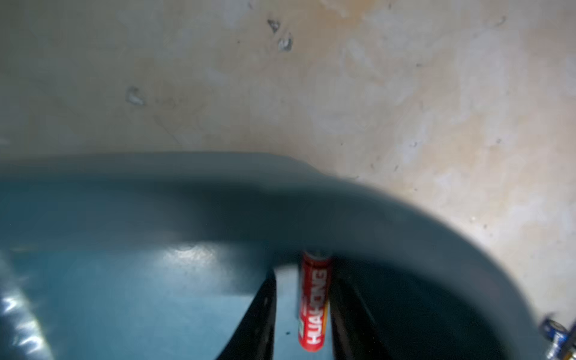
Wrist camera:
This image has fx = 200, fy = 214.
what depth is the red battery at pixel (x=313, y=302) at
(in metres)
About 0.087 m.
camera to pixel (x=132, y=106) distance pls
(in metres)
About 0.069 m.
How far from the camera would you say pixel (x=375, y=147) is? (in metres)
About 0.086 m.
